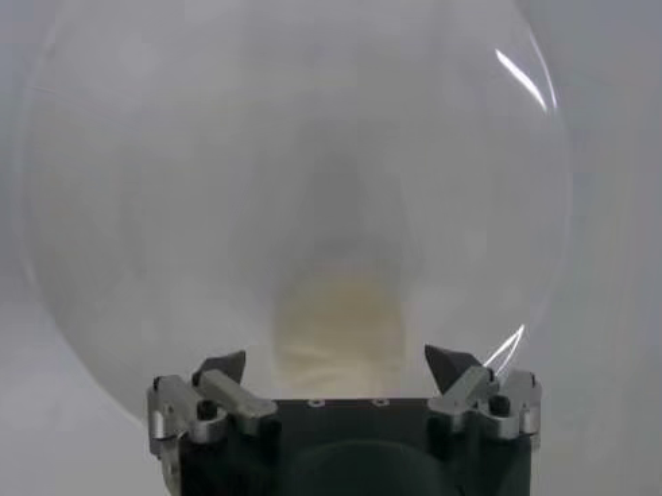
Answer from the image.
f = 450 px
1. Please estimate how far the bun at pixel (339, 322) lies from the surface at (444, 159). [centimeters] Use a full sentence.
The straight-line distance between the bun at pixel (339, 322) and the surface at (444, 159) is 12.1 centimeters.
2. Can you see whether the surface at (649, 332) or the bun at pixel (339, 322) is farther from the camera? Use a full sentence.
Comparing the surface at (649, 332) with the bun at pixel (339, 322), the object at greater depth is the surface at (649, 332).
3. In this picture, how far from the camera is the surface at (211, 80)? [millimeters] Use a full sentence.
The distance between the lens and the surface at (211, 80) is 239 millimeters.
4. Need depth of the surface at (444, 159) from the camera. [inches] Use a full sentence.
The distance from the camera to the surface at (444, 159) is 11.0 inches.
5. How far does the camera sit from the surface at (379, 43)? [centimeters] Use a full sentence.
Looking through the camera, the surface at (379, 43) is about 26.0 centimeters away.
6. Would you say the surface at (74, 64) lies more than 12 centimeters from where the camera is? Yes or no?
yes
